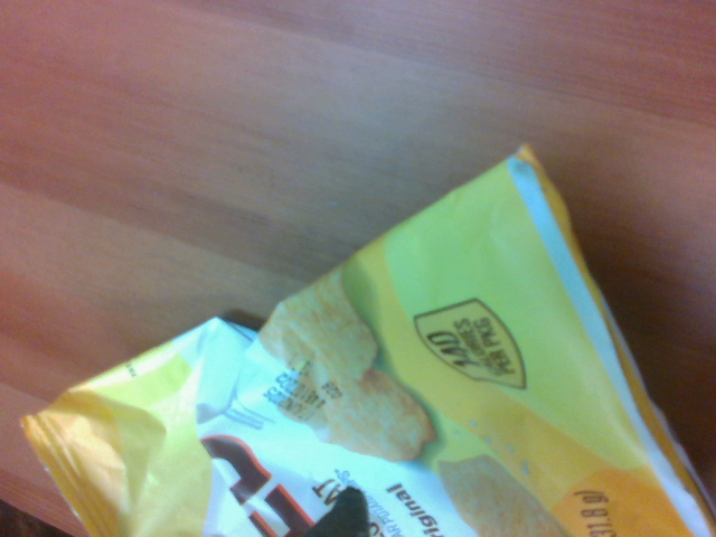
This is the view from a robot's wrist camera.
**What depth would a depth sensor at the camera report for point x=282, y=66 (mm)? No need to be exact.**
Roughly 149mm from the viewpoint.

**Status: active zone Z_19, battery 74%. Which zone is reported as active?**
Z_19

**I want to know how far point x=589, y=227 is from the camera. Give it in mm. No need to be exact.**
Roughly 139mm.

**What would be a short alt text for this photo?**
Yellow chip bag on a brown tabletop

**Estimate the distance from the camera to point x=327, y=216. Give it in mm. No need to be exact.**
Close to 159mm.

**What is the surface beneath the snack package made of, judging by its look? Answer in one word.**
Wood

**Which of the two, the chip bag near x=448, y=392 or point x=495, y=231, is further from the camera?**
The farther one is the chip bag near x=448, y=392.

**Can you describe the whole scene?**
A crinkled yellow, green and white snack bag lies at an angle on a brown wood-grain surface, with pictures of chips printed on its front. The image is a little blurry, and a small dark shape shows at the bottom edge. The upper part of the view is mostly bare surface.

